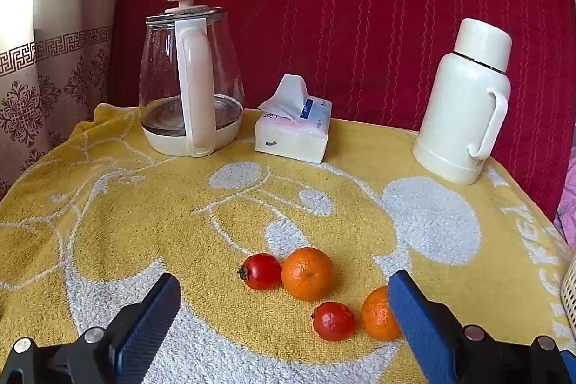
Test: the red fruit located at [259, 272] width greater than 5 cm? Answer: no
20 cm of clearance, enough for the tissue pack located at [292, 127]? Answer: yes
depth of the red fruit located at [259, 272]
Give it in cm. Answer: roughly 20.3 cm
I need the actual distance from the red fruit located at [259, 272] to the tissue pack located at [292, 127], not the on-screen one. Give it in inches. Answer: roughly 8.2 in
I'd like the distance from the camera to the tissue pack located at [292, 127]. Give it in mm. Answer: roughly 353 mm
